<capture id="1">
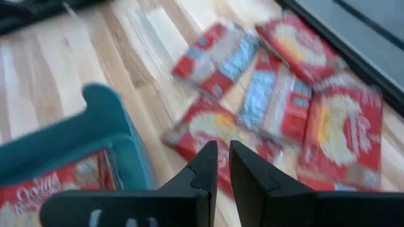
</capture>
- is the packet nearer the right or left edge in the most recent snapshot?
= right
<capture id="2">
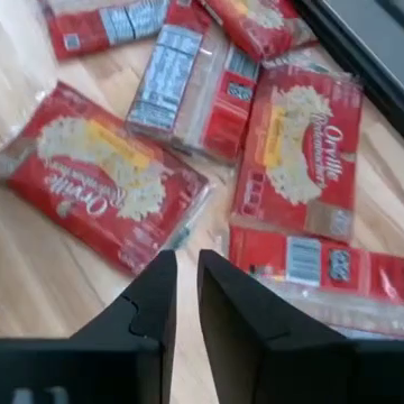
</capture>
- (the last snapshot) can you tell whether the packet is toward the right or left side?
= left
